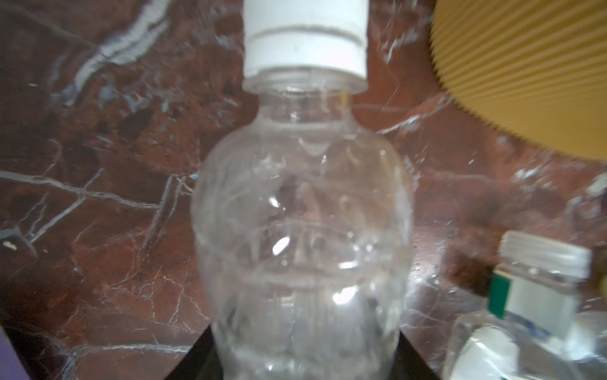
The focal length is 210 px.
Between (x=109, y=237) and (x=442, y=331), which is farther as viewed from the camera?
(x=442, y=331)

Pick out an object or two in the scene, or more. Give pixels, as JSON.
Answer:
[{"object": "clear bottle", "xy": [302, 230]}, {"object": "white cap", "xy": [305, 40]}]

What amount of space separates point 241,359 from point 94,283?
175mm

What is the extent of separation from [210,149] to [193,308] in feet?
0.382

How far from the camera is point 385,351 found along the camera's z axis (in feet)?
0.221

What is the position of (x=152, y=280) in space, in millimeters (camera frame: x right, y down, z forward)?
(-115, 65, 163)

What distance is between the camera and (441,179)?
0.564 ft

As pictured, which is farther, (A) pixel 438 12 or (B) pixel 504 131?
(B) pixel 504 131

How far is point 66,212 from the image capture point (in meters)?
0.155

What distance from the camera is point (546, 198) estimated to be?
7.09 inches

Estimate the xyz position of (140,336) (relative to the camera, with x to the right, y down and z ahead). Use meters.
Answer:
(-0.127, 0.108, 0.166)

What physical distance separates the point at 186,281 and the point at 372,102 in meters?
0.193

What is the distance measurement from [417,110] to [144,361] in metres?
0.283

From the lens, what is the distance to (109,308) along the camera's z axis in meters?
0.163

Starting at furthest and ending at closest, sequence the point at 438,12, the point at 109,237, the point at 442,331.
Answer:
the point at 442,331 > the point at 109,237 > the point at 438,12

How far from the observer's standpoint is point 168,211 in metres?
0.160

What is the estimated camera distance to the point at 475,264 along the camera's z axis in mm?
181

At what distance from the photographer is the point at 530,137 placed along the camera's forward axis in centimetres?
16.0
